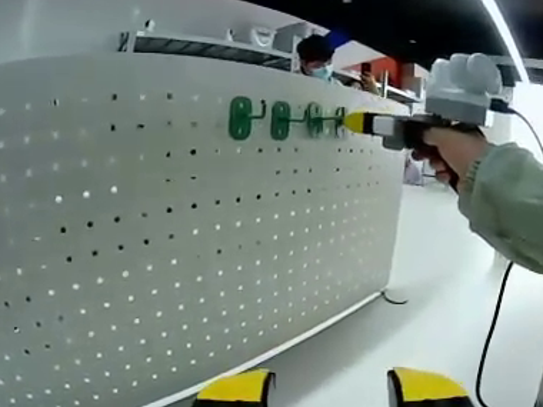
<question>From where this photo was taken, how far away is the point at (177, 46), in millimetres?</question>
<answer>roughly 2185 millimetres</answer>
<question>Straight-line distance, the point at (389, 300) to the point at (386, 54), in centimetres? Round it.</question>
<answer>roughly 517 centimetres</answer>
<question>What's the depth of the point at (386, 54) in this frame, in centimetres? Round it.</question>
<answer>roughly 454 centimetres</answer>
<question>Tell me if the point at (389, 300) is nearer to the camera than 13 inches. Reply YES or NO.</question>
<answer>NO</answer>
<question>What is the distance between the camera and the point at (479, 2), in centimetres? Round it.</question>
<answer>roughly 239 centimetres</answer>
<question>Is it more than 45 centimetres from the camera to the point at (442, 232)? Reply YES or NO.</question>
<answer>YES</answer>
